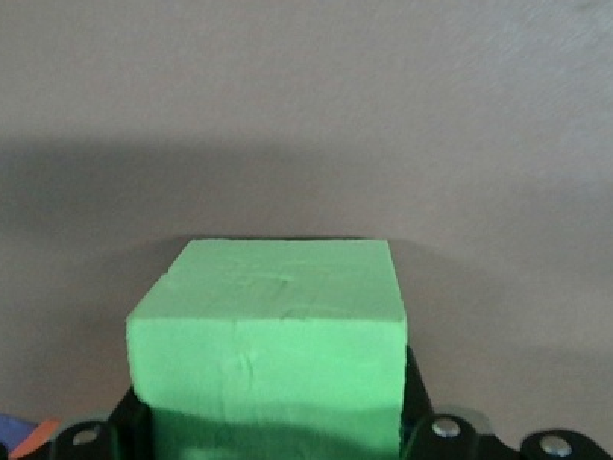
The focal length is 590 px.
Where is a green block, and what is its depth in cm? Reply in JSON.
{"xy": [266, 343], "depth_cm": 11.6}
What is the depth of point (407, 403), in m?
0.126
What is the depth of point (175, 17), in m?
0.187
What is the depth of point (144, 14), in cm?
18.8
